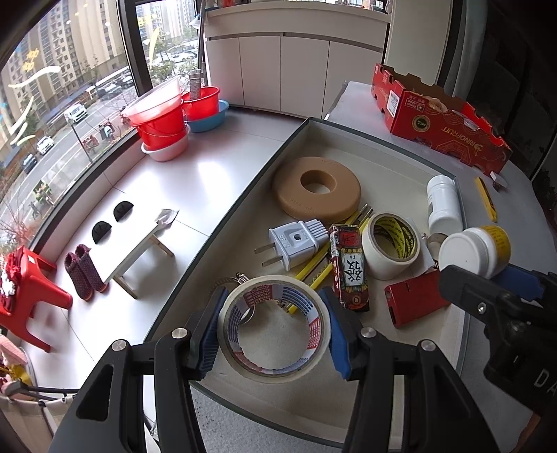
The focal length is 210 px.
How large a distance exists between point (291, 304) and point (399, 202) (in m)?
0.163

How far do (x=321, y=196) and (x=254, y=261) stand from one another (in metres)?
0.079

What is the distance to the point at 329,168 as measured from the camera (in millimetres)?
202

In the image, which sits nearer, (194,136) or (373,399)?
(373,399)

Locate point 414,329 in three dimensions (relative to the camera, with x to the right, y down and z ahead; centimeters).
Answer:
(11.4, 7.4, 13.3)

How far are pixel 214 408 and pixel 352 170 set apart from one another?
26.5 centimetres

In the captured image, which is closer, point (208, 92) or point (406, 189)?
point (406, 189)

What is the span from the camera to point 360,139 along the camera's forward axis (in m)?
0.226

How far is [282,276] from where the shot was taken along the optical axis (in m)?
0.103

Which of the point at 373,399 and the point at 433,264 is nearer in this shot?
the point at 373,399

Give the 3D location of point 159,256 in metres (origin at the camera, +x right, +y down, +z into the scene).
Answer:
(-0.457, 0.077, 0.775)

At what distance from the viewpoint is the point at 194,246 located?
801mm

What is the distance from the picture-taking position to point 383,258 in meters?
0.134

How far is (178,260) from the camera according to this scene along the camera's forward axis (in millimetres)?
767

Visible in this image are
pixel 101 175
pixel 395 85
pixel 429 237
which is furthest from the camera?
pixel 101 175

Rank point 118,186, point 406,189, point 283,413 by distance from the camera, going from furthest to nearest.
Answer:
1. point 118,186
2. point 406,189
3. point 283,413

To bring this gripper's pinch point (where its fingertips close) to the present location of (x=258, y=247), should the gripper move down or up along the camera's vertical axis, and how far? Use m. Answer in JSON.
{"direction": "up", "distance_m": 0.027}

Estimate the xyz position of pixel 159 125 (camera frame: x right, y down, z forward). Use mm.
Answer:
(-611, -604, 917)

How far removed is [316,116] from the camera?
1.187 m

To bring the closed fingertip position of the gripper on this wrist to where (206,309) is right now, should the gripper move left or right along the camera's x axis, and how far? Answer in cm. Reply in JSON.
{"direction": "left", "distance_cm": 3.1}

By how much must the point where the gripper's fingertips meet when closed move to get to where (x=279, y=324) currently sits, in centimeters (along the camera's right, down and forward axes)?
(0.4, 2.6, 1.1)

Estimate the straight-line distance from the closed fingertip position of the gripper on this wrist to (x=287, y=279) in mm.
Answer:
33

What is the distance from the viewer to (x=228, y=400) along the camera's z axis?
0.092m

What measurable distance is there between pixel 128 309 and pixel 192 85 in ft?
4.380

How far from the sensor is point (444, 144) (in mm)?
264

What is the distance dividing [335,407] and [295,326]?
6.9 centimetres

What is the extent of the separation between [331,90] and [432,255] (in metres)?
1.204
